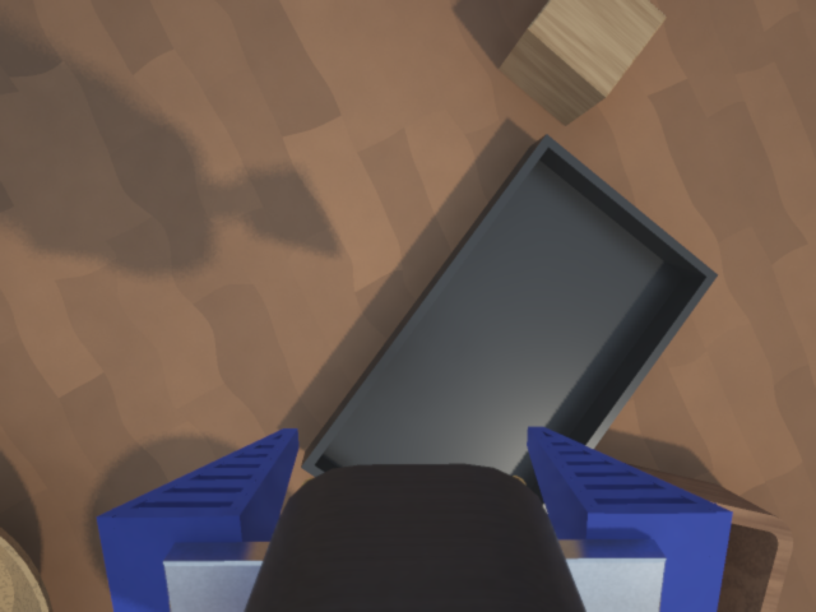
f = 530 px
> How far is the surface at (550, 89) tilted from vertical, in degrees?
0°
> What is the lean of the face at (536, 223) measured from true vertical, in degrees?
90°
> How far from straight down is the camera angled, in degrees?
7°
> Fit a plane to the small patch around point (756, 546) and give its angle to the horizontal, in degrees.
90°
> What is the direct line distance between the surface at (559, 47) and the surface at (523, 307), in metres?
0.11 metres
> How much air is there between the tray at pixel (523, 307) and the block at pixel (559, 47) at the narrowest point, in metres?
0.02 metres
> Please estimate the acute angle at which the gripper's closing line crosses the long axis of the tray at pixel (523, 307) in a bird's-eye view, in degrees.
53°
